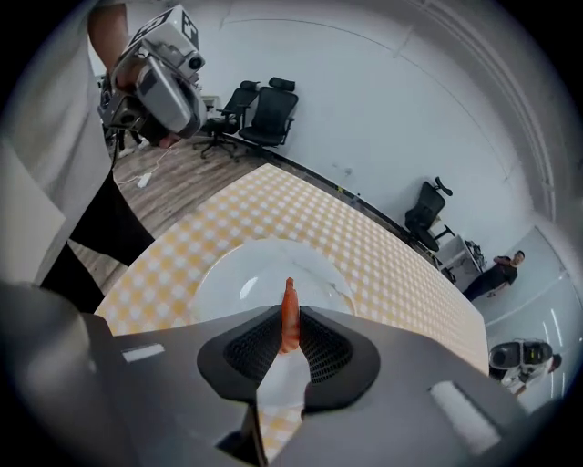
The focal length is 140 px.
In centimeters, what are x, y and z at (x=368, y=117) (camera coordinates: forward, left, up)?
(125.8, -95.0, 146.3)

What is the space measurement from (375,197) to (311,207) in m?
2.153

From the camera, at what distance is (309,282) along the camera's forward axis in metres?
0.144

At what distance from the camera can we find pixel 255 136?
1.367m

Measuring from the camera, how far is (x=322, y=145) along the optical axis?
1733 millimetres

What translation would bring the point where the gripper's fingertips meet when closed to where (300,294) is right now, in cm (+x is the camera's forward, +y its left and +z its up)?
(2.8, -1.6, -0.7)

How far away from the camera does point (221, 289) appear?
113 mm

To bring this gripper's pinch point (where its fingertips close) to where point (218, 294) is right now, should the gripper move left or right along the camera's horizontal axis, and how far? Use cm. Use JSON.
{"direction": "left", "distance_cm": 5.9}

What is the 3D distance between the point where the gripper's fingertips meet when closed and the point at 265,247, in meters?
0.064

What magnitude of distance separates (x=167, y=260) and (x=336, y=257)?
0.204 m

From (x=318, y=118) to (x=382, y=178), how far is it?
3.975 feet

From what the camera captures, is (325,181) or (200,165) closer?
(200,165)

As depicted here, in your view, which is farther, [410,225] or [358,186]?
[358,186]

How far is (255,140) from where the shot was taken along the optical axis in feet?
4.430

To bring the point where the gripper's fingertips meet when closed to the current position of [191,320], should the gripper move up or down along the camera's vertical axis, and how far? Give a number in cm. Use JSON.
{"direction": "down", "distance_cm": 1.9}

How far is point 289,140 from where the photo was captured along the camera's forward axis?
1852mm

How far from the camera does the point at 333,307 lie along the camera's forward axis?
13.5cm

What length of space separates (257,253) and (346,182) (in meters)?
2.166

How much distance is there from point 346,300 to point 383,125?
6.899ft

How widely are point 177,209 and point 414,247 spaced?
128.52 inches

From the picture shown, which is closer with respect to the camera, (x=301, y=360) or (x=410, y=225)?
(x=301, y=360)

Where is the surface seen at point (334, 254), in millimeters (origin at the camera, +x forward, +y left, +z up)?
(188, -61, -26)

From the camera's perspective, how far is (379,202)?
6.291ft

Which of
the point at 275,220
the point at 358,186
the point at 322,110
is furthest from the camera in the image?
the point at 358,186

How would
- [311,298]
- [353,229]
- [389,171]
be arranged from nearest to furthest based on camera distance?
[311,298]
[353,229]
[389,171]

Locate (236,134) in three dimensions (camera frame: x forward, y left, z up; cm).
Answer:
(195.2, 94.1, 172.5)

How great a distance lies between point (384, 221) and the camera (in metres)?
2.039
